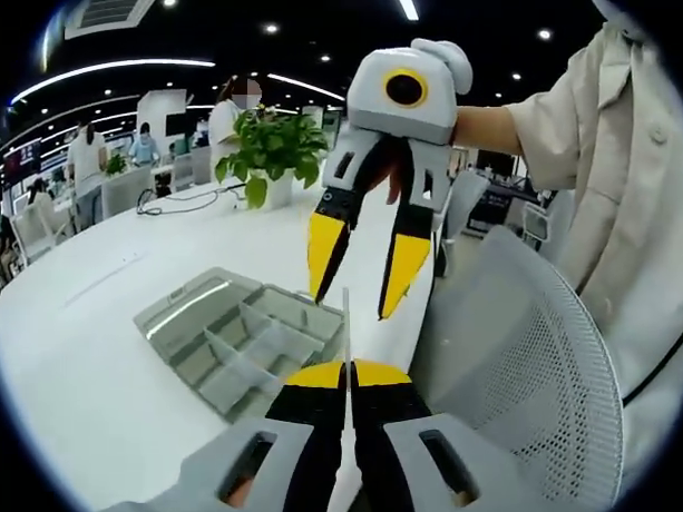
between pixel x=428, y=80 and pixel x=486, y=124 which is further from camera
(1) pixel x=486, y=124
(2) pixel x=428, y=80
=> (1) pixel x=486, y=124
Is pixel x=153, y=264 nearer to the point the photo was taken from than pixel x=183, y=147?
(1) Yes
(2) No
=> (1) Yes
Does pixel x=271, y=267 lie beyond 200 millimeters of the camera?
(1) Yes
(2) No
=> (1) Yes
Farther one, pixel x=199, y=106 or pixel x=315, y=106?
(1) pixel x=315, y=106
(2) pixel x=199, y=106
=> (1) pixel x=315, y=106
